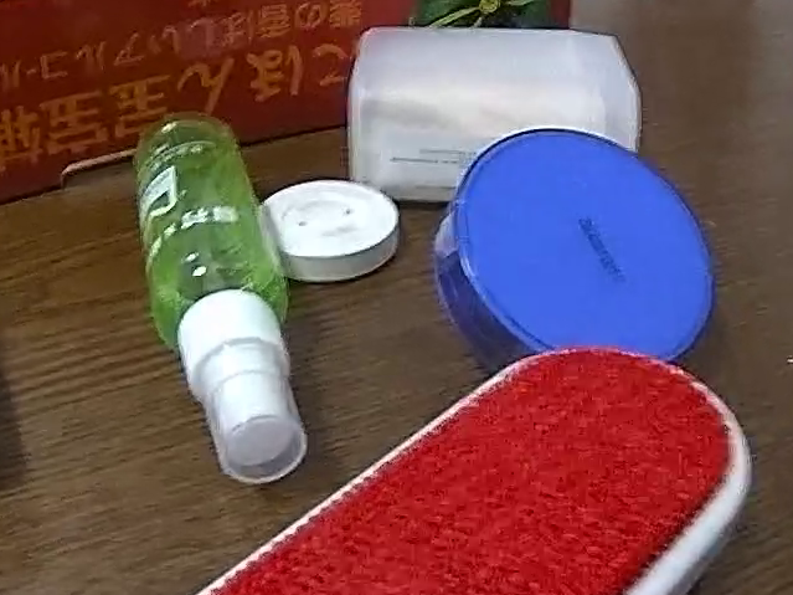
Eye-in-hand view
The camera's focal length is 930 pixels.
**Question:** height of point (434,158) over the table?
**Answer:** 1.9 cm

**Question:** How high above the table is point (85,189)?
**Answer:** 0.0 cm

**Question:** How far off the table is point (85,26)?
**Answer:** 5.6 cm

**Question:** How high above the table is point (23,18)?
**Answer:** 6.3 cm

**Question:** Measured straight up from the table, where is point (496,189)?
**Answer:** 4.1 cm

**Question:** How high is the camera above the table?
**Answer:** 14.4 cm

